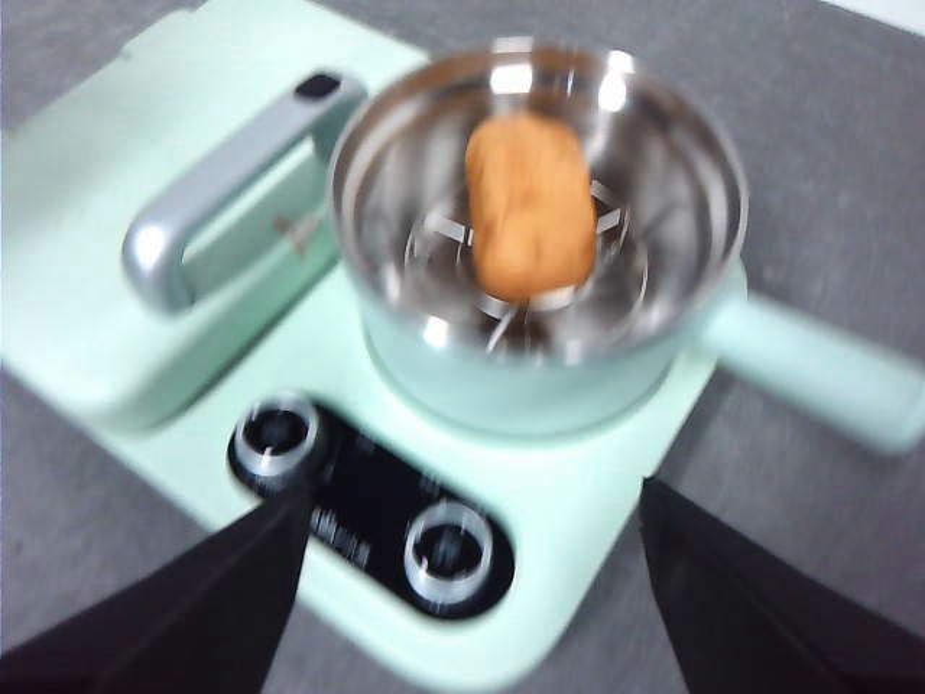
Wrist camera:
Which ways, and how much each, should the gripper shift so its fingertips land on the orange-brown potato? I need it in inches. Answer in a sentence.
Head 0.8 in right, 1.6 in up and 6.0 in forward.

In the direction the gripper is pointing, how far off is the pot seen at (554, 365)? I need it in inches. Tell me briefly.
Around 3.7 in to go.

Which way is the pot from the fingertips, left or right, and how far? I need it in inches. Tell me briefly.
Should be 1.0 in right.

